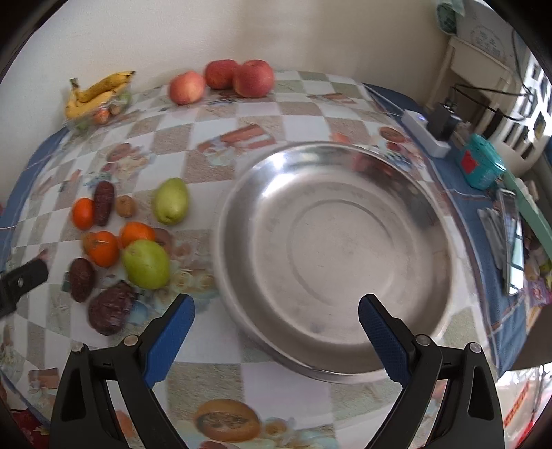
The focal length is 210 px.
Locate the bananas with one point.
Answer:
[97,93]

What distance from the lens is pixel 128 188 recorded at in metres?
0.22

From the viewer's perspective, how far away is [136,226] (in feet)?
0.54

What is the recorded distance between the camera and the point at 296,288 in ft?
0.58

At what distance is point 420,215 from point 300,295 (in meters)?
0.16

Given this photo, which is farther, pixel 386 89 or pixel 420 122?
pixel 386 89

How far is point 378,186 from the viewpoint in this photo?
0.23m

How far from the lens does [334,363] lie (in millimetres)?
128

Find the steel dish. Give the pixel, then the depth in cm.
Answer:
[331,249], 19.6 cm

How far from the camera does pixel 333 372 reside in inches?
4.58

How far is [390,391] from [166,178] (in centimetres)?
33.1

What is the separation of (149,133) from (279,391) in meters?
0.38

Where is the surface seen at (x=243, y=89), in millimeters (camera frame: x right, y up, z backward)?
(-57, 261, -307)

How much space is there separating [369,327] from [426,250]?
0.15m

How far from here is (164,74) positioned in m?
0.36

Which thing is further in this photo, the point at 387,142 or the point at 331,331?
the point at 387,142

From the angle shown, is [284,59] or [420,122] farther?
[284,59]

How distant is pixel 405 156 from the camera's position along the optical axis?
26.4 cm

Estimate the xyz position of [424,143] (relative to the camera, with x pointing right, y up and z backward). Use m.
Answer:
(0.284, 0.178, -0.300)
